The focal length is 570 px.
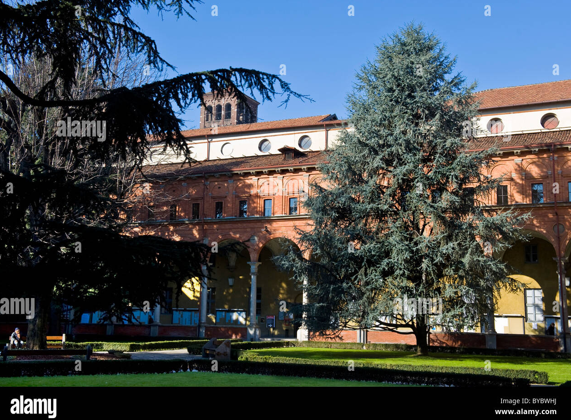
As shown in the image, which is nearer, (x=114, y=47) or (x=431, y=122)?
(x=114, y=47)

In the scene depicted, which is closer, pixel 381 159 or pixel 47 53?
pixel 47 53

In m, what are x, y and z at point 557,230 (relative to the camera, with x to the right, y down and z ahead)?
(13.02, 1.00, 27.52)

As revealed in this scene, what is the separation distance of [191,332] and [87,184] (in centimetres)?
2441

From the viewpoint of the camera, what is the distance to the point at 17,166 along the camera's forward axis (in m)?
21.1

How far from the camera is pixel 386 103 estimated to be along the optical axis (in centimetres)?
2395

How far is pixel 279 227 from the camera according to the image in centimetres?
3384

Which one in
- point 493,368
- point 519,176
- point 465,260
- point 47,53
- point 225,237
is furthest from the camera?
point 225,237

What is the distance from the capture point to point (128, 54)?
7527 millimetres

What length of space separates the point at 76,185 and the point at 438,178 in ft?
60.0

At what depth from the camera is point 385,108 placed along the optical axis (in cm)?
2394

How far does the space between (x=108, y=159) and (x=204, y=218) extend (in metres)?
29.1

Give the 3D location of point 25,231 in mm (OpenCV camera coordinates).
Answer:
(-2731, 229, 6002)

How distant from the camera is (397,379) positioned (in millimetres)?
14426

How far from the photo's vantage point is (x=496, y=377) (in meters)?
13.7

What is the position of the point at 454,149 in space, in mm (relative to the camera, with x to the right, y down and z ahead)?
(6844, -2435, 23258)

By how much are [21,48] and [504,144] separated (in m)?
27.4

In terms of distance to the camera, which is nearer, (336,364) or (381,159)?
(336,364)

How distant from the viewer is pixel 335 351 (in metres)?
25.8

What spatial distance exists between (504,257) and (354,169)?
1233cm

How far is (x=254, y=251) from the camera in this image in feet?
112

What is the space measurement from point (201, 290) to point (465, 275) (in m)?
18.3

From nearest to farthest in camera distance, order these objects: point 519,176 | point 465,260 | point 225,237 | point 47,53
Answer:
point 47,53 → point 465,260 → point 519,176 → point 225,237
